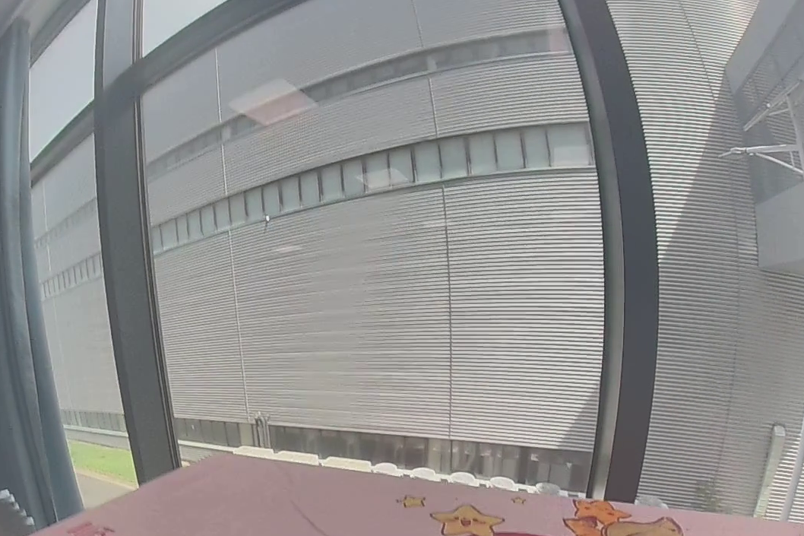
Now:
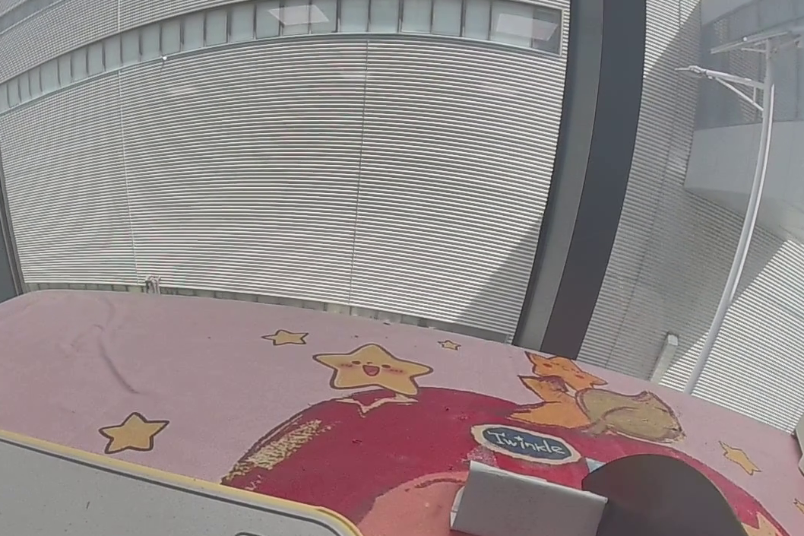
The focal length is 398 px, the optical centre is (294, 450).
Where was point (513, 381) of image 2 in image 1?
[558, 522]
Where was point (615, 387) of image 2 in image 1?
[637, 517]
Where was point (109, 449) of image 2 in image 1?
out of view
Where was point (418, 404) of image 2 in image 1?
out of view
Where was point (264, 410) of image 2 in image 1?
out of view
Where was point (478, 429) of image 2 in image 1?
out of view
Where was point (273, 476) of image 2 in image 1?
out of view
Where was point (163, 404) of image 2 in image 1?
out of view
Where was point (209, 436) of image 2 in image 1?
out of view
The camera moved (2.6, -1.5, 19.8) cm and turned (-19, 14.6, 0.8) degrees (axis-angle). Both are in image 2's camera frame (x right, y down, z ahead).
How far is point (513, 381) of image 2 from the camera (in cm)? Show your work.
In image 1: (558, 522)
Lens distortion: too large to triangulate
Depth ≈ 27.4 cm
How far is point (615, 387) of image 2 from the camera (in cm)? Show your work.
In image 1: (637, 517)
Lens distortion: too large to triangulate
Depth ≈ 28.3 cm
